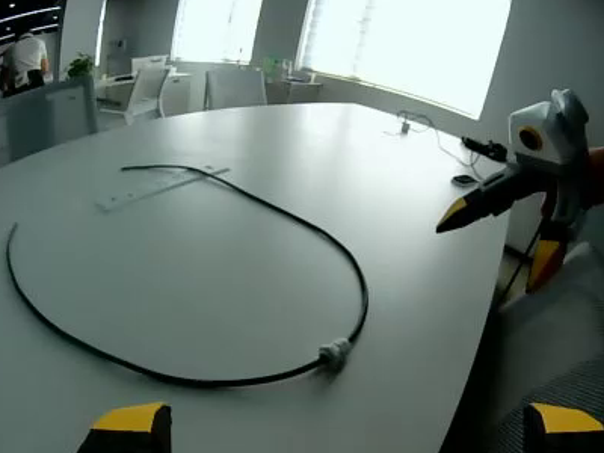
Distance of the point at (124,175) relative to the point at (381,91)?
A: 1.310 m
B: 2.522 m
B: 2.522 m
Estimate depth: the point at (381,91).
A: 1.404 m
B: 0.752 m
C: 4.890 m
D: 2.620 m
D: 2.620 m
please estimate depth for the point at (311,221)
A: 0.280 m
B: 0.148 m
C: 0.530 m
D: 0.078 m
C: 0.530 m
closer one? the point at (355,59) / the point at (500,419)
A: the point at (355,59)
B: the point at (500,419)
B: the point at (500,419)
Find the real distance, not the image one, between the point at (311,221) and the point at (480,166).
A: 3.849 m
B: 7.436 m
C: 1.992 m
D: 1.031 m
D: 1.031 m
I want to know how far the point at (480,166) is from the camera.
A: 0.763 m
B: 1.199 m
B: 1.199 m
